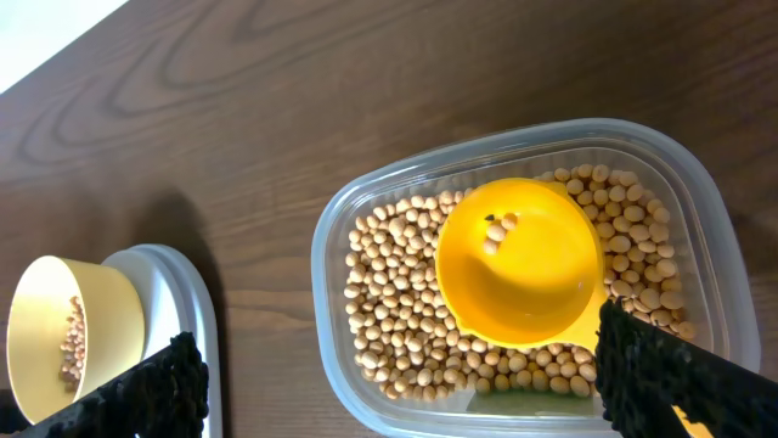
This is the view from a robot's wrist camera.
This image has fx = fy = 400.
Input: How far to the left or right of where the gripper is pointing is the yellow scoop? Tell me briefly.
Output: 2.3 inches right, more or less.
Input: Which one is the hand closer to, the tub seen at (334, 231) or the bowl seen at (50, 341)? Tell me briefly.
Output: The nearer one: the tub.
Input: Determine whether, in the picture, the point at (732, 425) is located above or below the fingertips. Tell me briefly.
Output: In the picture, the point at (732, 425) is below the fingertips.
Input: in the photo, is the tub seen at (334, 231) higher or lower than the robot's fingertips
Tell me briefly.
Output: In the photo, the tub seen at (334, 231) appears higher than the robot's fingertips.
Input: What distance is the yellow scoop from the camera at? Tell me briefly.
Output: I'd estimate 6.9 inches.
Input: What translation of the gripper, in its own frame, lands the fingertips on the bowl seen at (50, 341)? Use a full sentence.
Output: Move the gripper 10.8 inches left, 6.0 inches down and 6.8 inches forward.
